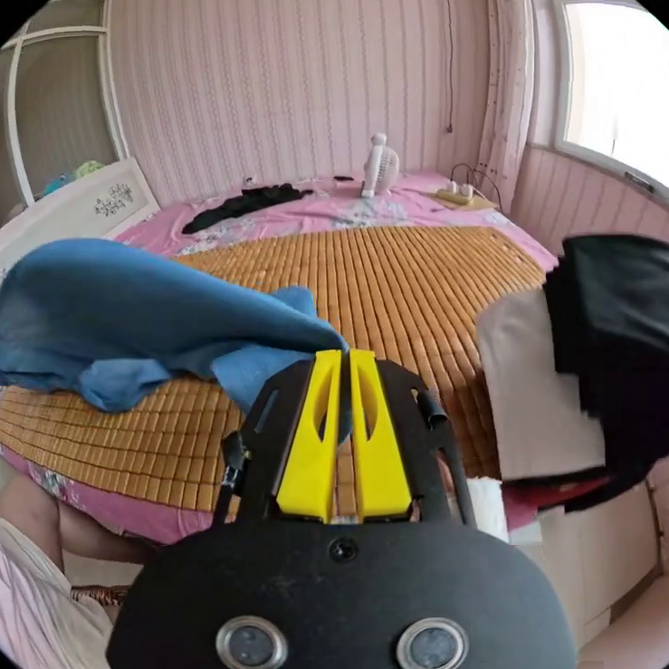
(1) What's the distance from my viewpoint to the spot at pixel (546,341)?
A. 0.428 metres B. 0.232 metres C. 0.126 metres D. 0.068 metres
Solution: B
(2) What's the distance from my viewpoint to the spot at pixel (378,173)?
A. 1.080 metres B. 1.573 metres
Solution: A
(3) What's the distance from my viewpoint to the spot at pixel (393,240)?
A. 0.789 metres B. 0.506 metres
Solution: A
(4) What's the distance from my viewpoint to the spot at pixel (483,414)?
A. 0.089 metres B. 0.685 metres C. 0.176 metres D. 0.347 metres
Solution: D
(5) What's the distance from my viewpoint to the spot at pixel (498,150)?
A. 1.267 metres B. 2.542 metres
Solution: A
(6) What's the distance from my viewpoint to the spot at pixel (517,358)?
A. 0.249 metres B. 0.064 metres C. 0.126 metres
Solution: A
